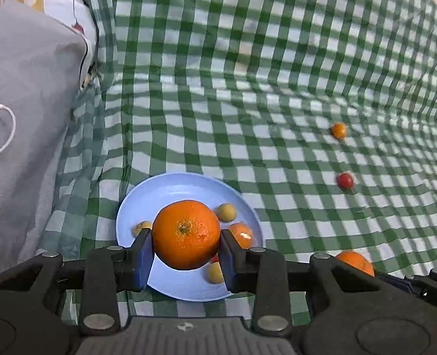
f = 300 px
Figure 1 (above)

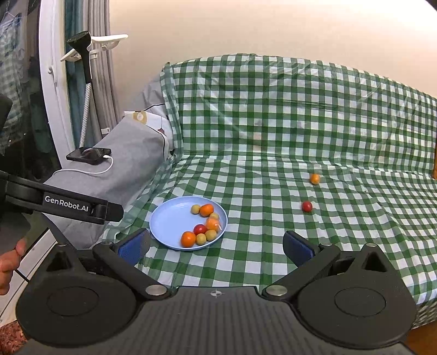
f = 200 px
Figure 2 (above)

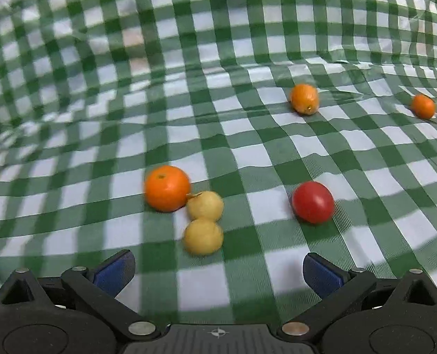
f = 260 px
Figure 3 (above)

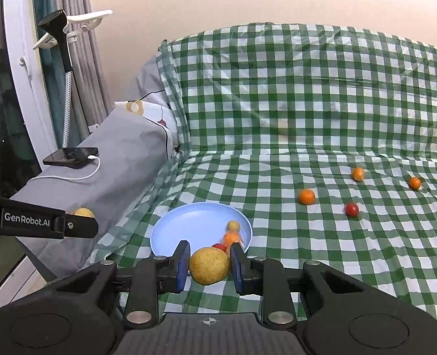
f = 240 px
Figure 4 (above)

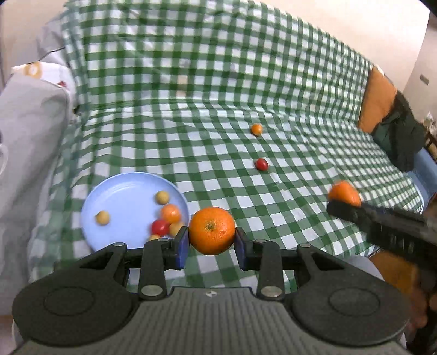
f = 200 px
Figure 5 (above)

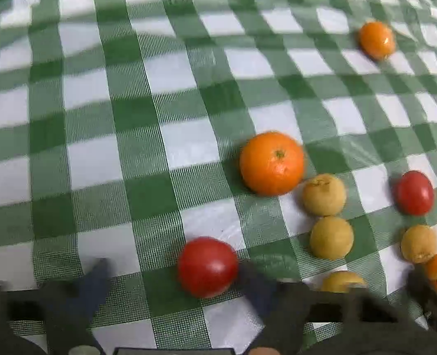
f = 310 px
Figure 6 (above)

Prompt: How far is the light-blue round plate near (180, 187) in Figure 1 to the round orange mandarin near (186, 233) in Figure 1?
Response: 30.8 cm

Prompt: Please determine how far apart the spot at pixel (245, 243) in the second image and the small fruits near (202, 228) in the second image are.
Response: 11.0 cm

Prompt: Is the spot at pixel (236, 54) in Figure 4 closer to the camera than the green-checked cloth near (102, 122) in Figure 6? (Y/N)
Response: N

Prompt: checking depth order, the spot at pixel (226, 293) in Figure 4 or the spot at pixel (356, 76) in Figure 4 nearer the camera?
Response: The spot at pixel (226, 293) in Figure 4

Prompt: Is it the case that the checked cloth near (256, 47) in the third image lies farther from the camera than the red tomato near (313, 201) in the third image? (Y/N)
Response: Y

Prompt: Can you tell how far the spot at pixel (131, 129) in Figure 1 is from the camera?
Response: 49.3 cm

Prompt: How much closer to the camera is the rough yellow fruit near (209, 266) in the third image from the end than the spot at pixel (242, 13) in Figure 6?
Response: 13.3 cm

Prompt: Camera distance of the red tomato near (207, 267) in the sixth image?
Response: 14.3 cm

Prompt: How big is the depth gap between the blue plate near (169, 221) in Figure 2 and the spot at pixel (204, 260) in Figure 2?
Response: 10.3 cm

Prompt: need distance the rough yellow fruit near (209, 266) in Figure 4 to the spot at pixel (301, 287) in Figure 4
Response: 5.3 cm

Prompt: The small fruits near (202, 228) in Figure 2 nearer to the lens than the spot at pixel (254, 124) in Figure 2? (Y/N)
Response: Y

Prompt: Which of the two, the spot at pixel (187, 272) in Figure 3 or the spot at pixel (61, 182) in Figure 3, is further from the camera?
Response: The spot at pixel (61, 182) in Figure 3

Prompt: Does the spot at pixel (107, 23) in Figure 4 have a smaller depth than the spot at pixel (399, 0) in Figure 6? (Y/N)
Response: N

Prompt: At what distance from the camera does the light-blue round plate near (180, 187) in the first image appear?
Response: 43.8 cm

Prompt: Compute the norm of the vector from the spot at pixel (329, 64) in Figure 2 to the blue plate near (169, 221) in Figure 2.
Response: 87.4 cm

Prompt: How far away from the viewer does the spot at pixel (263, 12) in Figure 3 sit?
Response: 38.8 cm

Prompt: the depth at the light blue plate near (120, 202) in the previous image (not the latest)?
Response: 36.2 cm

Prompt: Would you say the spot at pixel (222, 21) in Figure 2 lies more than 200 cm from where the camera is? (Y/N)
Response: N

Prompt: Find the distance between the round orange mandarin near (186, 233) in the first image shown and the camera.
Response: 13.2 cm

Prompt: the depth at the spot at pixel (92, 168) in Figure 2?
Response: 47.9 cm

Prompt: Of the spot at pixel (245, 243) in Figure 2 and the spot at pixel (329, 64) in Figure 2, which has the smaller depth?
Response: The spot at pixel (245, 243) in Figure 2

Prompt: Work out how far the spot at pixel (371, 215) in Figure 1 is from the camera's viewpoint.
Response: 51.9 cm

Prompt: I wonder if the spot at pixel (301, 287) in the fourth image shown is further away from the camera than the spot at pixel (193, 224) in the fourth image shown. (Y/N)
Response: N

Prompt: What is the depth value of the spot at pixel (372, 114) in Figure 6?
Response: 22.6 cm

